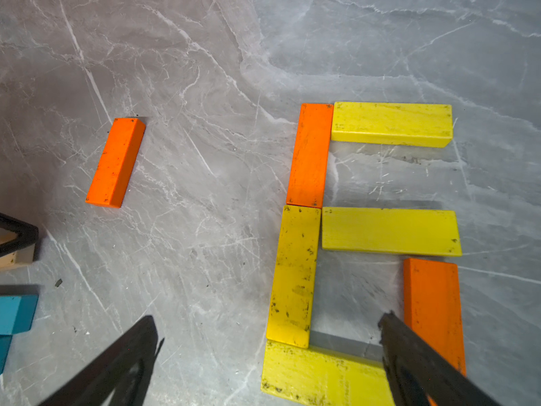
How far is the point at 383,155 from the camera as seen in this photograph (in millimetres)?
193

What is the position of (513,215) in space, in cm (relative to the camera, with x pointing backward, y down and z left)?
(-16.4, 0.9, -17.4)

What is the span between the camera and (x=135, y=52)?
0.288 meters

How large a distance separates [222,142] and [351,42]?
0.537 ft

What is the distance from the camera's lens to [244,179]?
211mm

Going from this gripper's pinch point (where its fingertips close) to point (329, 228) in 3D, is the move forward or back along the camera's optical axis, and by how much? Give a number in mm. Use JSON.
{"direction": "forward", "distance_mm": 74}

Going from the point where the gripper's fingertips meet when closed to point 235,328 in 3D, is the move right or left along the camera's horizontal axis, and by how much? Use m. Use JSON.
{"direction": "left", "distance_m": 0.028}

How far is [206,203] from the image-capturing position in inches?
8.33

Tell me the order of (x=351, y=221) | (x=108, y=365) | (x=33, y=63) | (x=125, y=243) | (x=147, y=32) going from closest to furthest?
(x=108, y=365), (x=351, y=221), (x=125, y=243), (x=147, y=32), (x=33, y=63)

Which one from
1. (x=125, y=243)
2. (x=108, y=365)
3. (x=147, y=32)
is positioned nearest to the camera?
(x=108, y=365)

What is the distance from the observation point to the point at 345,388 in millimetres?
143

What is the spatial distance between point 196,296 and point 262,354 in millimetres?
67

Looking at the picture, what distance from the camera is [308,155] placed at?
190mm

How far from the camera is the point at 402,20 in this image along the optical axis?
227 mm

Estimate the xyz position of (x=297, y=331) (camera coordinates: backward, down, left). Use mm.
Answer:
(-156, 81, -18)

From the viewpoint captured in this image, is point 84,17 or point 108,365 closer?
point 108,365

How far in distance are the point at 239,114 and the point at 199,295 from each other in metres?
0.164

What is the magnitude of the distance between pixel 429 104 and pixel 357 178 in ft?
0.256

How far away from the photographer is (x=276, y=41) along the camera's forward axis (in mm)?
250

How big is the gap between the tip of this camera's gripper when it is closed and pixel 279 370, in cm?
7.8

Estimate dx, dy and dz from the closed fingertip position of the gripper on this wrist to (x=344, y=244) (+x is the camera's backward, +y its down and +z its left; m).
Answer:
(-0.070, -0.021, -0.054)

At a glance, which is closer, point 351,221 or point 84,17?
point 351,221

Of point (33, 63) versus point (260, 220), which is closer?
point (260, 220)

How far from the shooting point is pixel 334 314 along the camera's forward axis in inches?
6.61

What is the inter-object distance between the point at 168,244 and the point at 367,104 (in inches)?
8.21

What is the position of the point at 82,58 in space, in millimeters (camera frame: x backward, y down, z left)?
(-305, -184, 257)

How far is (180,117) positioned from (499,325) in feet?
1.013
